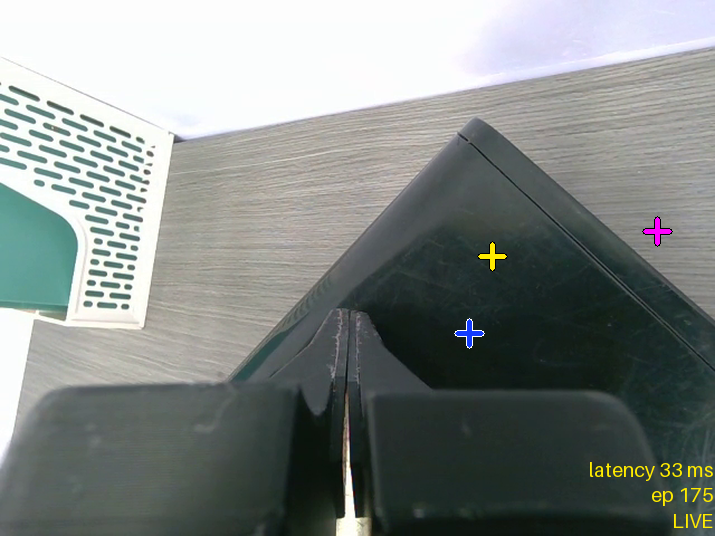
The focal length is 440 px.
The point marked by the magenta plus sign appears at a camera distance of 26.1cm.
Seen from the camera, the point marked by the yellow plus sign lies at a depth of 13.8cm.
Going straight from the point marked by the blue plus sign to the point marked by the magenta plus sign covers 19.3cm.
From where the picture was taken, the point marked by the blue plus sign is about 14.0cm away.
